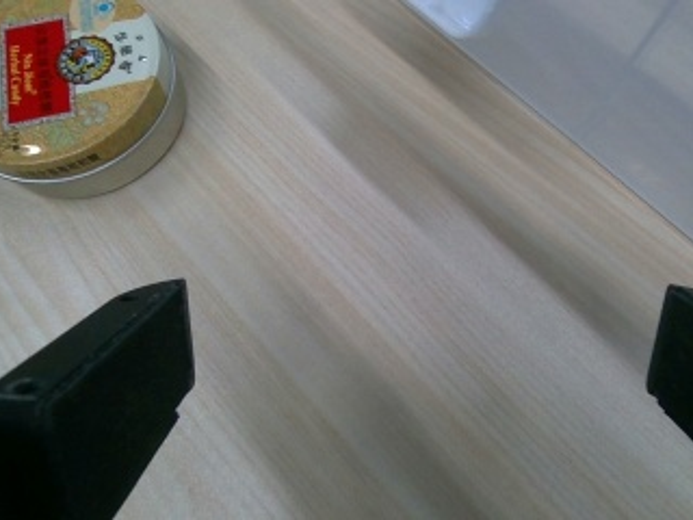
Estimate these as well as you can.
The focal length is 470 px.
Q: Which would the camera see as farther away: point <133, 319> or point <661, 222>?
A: point <661, 222>
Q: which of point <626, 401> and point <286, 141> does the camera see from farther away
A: point <286, 141>
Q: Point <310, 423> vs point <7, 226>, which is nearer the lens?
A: point <310, 423>
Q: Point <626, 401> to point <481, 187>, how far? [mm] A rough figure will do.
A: 78
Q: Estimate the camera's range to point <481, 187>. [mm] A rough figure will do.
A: 156
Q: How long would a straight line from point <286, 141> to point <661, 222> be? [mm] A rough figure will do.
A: 128
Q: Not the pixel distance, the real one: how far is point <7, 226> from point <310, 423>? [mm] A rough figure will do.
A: 118
